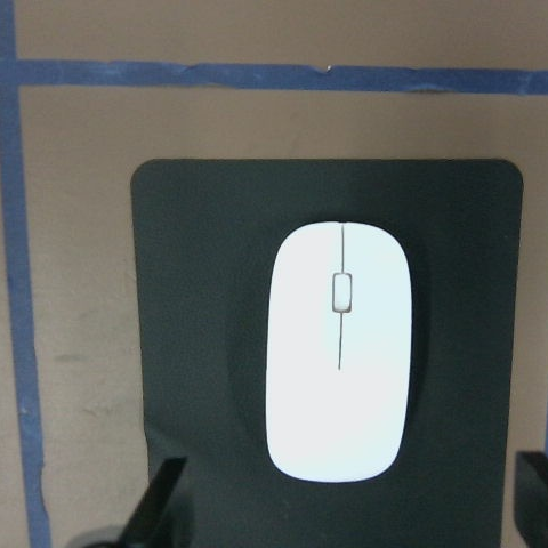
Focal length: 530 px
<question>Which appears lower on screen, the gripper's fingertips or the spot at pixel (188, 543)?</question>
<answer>In the 2D image, the spot at pixel (188, 543) appears lower than the gripper's fingertips.</answer>
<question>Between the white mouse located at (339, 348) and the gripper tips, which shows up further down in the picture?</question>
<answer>The gripper tips are further down in the picture.</answer>
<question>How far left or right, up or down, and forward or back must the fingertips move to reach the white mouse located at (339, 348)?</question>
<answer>The fingertips need to go 0.1 centimeters to the left, 2.3 centimeters up and 5.7 centimeters forward.</answer>
